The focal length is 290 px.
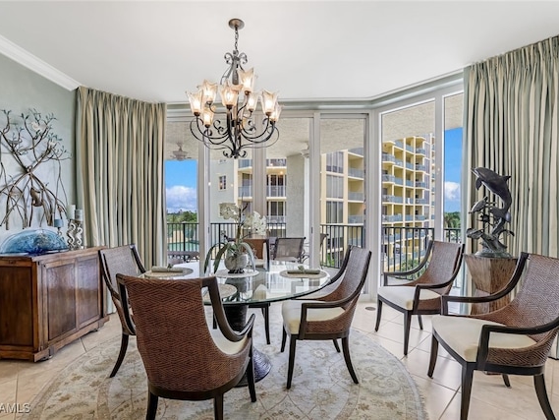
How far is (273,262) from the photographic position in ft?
9.98

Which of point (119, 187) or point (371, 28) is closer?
point (371, 28)

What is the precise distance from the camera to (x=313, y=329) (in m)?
2.05

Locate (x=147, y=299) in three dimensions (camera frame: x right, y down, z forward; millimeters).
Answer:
(-595, 404, 1321)

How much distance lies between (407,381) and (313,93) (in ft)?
10.4

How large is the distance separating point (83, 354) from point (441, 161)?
4171mm

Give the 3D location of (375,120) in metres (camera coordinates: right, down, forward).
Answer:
(1.32, -1.23, 4.05)

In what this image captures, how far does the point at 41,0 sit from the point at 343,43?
2.27 m

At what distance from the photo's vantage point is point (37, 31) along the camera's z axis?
2.38m

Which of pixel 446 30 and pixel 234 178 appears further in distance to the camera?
pixel 234 178

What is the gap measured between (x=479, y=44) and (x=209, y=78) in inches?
104

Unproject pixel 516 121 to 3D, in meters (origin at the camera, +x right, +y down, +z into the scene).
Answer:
(2.16, -0.81, 2.71)

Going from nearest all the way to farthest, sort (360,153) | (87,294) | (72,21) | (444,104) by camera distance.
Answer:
(72,21) → (87,294) → (444,104) → (360,153)

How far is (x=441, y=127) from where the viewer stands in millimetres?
3473

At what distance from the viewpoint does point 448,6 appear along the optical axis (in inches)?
83.1

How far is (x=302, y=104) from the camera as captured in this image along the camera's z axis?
3.99m

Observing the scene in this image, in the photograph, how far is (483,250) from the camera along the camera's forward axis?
8.26 ft

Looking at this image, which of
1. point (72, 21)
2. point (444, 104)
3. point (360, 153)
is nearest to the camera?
point (72, 21)

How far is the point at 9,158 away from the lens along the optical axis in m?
2.63

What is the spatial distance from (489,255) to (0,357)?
417 cm

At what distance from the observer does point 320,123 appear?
412cm

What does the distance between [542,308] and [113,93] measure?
15.2 ft
